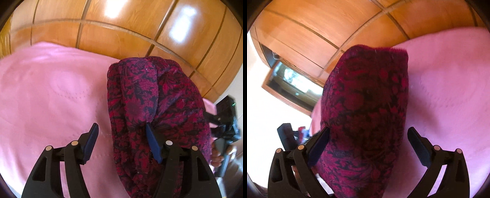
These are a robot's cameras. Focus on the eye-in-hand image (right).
> Tell me if the spot at [410, 84] is nearer to the camera than 0.5 meters. Return JSON.
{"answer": true}
> Can you tell how far the garment at [368, 106] is from the camera? Report lengths in metres. Return JSON.
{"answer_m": 0.111}
> Of the spot at [388, 40] and the spot at [353, 134], which sits deeper in the scene? Return JSON.
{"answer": "spot at [388, 40]"}
> Not the pixel distance, the real one: how far is the spot at [338, 32] from the garment at [368, 106]? Report lengths in metres. Return JSON.
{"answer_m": 0.476}
> What distance separates the spot at [362, 148] from the camera? Report lengths in metres. Return JSON.
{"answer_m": 0.102}
> Where along the depth axis is the spot at [371, 113], counting from the camera? Report lengths in metres. Return JSON.
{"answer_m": 0.111}
